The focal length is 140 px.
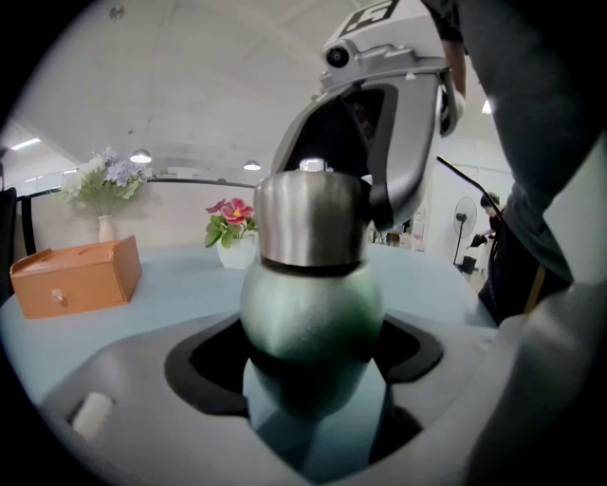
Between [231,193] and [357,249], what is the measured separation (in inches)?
26.79

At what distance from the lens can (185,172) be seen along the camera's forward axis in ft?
14.31

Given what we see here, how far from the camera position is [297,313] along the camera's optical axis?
2.70 inches

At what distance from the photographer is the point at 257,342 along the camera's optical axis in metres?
0.08

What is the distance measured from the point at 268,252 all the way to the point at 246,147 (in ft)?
18.13

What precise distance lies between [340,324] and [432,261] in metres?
0.53

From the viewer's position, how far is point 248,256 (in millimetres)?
300

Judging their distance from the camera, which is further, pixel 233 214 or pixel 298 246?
pixel 233 214

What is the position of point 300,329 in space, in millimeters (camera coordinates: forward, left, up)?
(68, 2, -47)

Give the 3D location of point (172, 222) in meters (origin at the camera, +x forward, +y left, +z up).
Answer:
(0.427, 0.506, 0.073)

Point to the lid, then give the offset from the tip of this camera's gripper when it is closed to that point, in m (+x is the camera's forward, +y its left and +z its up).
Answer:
(310, 219), offset (-0.045, 0.005, 0.064)

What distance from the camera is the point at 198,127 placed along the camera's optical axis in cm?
272.6

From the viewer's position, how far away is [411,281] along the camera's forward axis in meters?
0.26

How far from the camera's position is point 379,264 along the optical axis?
0.37 meters

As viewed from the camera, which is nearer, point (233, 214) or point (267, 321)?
point (267, 321)

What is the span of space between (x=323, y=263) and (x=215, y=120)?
4.69 m

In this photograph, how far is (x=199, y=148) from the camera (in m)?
3.63

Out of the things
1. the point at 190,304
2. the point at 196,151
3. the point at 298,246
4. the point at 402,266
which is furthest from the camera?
the point at 196,151
